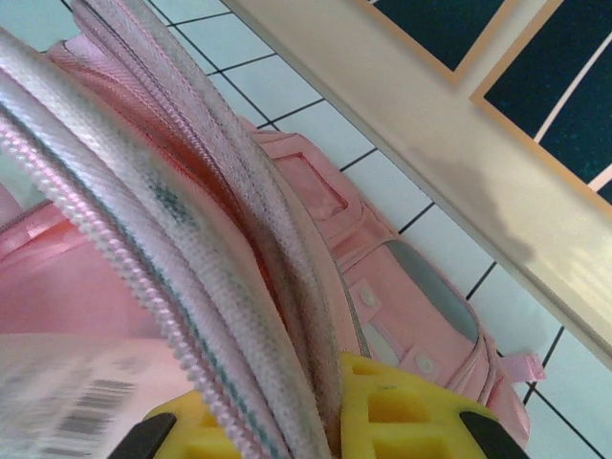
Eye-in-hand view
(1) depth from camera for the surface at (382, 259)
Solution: Approximately 14.6 inches.
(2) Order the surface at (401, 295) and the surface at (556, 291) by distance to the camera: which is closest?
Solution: The nearer one is the surface at (401, 295).
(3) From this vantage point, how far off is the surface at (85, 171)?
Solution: The camera is 2.0 inches from the surface at (85, 171).
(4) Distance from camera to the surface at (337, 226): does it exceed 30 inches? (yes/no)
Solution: No.
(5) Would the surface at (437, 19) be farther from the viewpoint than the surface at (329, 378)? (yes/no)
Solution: Yes.
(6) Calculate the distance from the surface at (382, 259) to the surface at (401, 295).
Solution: Best guess: 1.5 inches.
